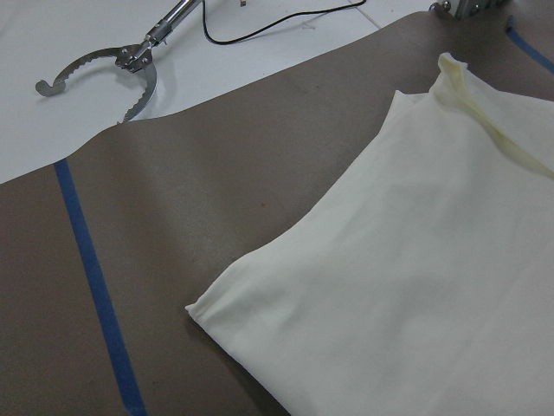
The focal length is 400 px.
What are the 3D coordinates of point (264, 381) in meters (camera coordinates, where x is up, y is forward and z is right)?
(-0.095, 0.223, -0.007)

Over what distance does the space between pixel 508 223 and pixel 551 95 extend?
136 mm

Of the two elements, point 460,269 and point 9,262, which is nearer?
point 460,269

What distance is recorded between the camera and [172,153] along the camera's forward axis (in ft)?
1.02

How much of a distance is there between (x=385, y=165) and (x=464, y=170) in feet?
0.18

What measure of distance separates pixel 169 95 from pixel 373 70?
263 mm

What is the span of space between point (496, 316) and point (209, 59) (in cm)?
45.0

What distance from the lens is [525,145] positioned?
11.75 inches

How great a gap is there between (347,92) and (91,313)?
0.26m

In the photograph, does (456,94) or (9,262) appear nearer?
(9,262)

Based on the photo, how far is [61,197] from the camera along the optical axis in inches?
11.67

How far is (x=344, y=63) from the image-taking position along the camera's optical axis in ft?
1.17

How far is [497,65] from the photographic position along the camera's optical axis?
34.6 centimetres

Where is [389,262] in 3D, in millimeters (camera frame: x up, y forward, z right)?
(-33, 255, 71)

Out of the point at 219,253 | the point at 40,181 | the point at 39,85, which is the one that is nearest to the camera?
the point at 219,253

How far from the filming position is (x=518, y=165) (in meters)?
0.29

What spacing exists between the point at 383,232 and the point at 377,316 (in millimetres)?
57

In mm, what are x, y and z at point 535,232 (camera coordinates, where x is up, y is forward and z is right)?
(-14, 261, 167)

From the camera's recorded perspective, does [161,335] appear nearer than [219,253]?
Yes

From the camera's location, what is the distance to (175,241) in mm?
273

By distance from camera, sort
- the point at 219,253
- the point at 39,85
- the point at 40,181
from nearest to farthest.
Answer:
the point at 219,253, the point at 40,181, the point at 39,85

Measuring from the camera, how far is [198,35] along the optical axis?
55.8 cm

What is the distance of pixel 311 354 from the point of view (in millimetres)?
230
